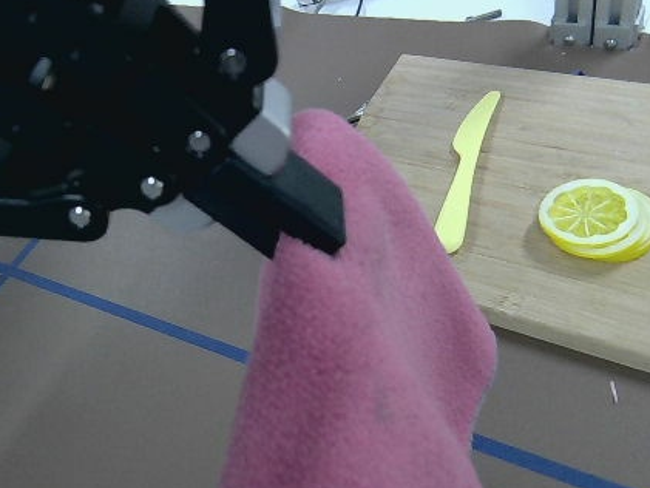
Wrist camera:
Which has the larger distance to the camera, the spot at pixel 414,403 or the spot at pixel 64,264?
spot at pixel 64,264

Which has the larger distance to the camera, the spot at pixel 621,389 or the spot at pixel 595,101?
spot at pixel 595,101

Which has the larger distance to the camera, the spot at pixel 647,331 or the spot at pixel 422,314?
spot at pixel 647,331

Could you estimate how far the spot at pixel 175,394 is from the camera (mm)? A rough figure will do.
499

